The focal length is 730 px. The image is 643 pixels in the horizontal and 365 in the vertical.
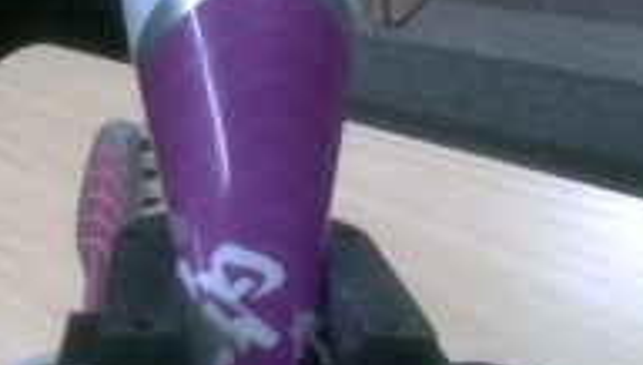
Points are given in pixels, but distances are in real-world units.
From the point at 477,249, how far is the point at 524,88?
132.0 cm

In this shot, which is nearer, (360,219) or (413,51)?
(360,219)

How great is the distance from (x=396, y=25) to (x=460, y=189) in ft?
5.004

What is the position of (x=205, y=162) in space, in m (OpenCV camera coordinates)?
(-0.013, -0.002, 0.081)

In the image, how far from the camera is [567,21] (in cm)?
177.1

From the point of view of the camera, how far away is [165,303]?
76 millimetres

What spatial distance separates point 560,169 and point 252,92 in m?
1.392

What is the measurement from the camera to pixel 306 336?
83 mm

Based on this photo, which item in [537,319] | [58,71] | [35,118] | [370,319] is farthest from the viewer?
[58,71]

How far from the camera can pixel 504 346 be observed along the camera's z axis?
29.7 cm

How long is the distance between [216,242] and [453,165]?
0.309 m

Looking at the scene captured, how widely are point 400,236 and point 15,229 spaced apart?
19.7 cm

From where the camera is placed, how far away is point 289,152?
8.3 centimetres

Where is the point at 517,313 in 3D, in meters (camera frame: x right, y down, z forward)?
(0.076, 0.052, 0.309)

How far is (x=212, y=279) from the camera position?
0.081 m

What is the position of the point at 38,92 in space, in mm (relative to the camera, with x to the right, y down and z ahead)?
(-188, -62, 467)

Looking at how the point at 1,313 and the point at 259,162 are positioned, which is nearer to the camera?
the point at 259,162

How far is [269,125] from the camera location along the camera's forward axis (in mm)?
82

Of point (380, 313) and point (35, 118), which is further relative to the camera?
point (35, 118)

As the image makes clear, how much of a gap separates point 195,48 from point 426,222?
0.916 feet

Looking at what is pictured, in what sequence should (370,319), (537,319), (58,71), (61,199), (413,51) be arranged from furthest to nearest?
(413,51) → (58,71) → (61,199) → (537,319) → (370,319)

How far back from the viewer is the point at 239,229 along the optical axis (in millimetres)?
81

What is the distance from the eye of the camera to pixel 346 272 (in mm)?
87
